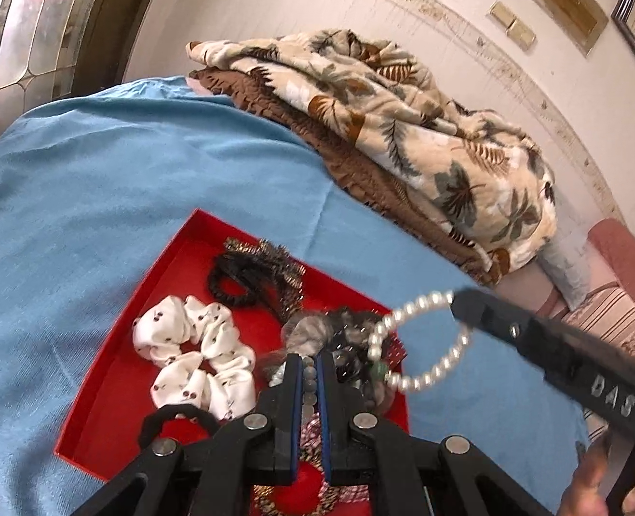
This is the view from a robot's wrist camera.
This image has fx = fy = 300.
A string stretched from pixel (388, 57) to pixel (382, 129) would measure 0.33 meters.
Pixel (298, 344) lies at a distance from pixel (252, 321) of about 0.05 meters.
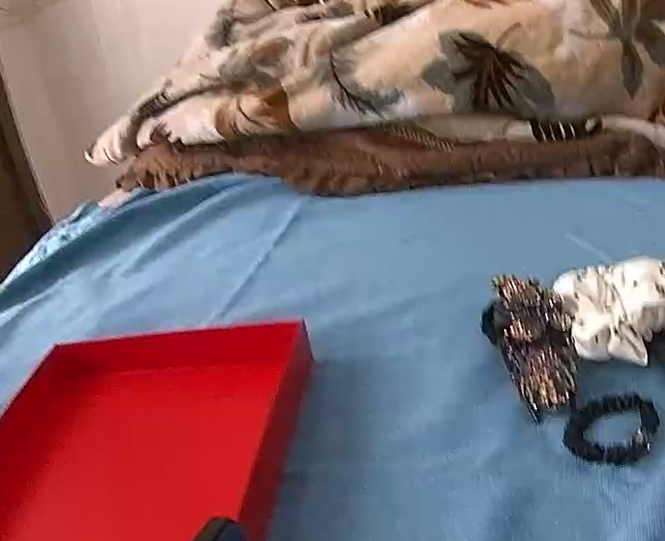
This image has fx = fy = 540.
A string stretched from pixel (564, 286) to pixel (170, 48) would measure 1.00 meters.
Pixel (135, 412) lies at a distance from pixel (154, 437) of about 0.04 meters.
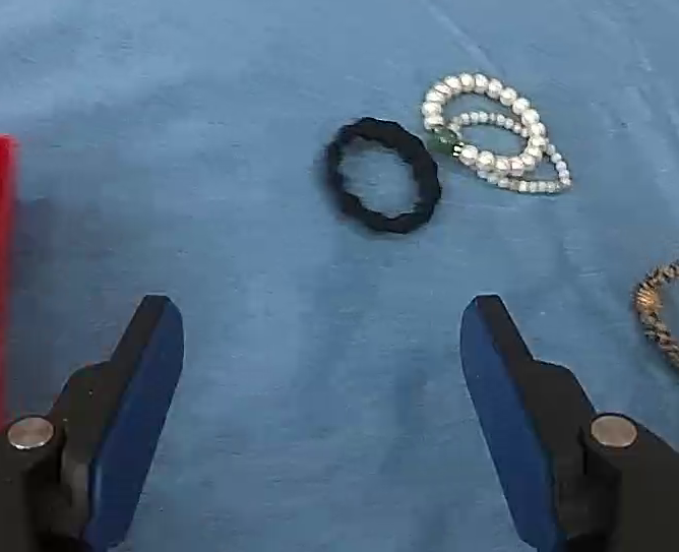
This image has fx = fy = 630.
A string stretched from pixel (152, 227) to pixel (309, 23) would measure 0.15 meters.
Pixel (454, 524) lies at a distance from pixel (578, 44) of about 0.32 meters.
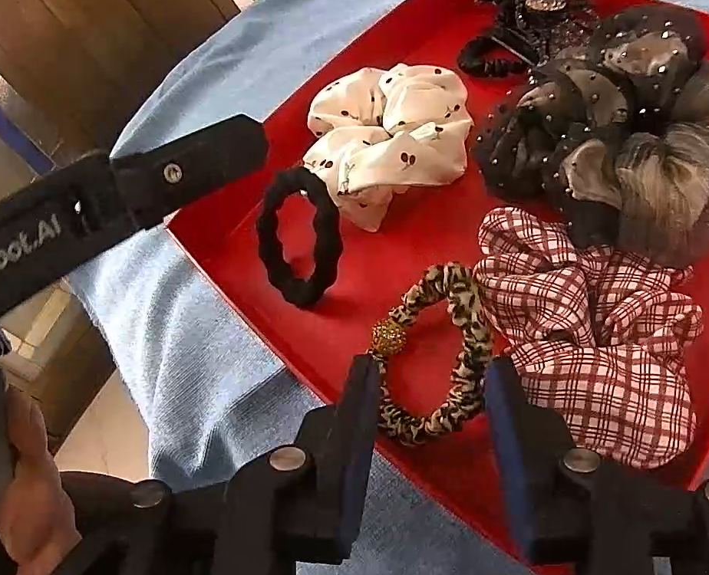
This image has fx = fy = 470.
A string stretched from pixel (242, 24) to pixel (110, 274) would measure 0.28 meters.
Pixel (224, 333) lies at a distance from pixel (163, 440) of about 0.06 meters.
